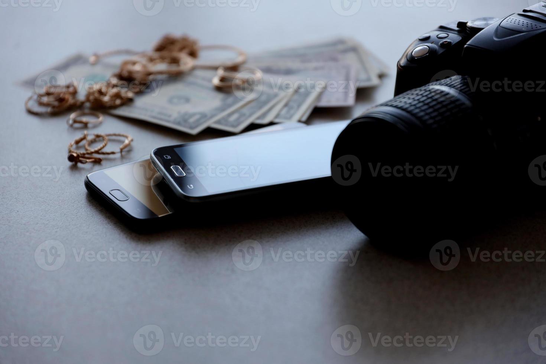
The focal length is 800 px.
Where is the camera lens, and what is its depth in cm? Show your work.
Position in the image: (415, 164)
Edges: (354, 223), (475, 103)
Size in the image = √((475 − 354)² + (223 − 103)²) = 170 px
Physical size ≈ 9.1 cm
Depth = focal length × physical size / size in the image = 800 × 9.1 / 170 = 42.8 cm
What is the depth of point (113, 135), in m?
0.574
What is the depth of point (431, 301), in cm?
43.8
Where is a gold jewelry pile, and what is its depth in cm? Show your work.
Position in the image: (118, 88)
Edges: (31, 113), (236, 47)
Size in the image = √((236 − 31)² + (113 − 47)²) = 215 px
Physical size ≈ 17.4 cm
Depth = focal length × physical size / size in the image = 800 × 17.4 / 215 = 64.7 cm
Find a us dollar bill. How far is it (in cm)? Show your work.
Position in the image: (183, 105)
Edges: (110, 111), (249, 101)
Size in the image = √((249 − 110)² + (111 − 101)²) = 139 px
Physical size ≈ 10.6 cm
Depth = focal length × physical size / size in the image = 800 × 10.6 / 139 = 61.0 cm
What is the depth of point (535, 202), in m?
0.494
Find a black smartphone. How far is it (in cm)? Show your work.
Position in the image: (143, 188)
Edges: (101, 201), (304, 126)
Size in the image = √((304 − 101)² + (201 − 126)²) = 216 px
Physical size ≈ 13.3 cm
Depth = focal length × physical size / size in the image = 800 × 13.3 / 216 = 49.3 cm
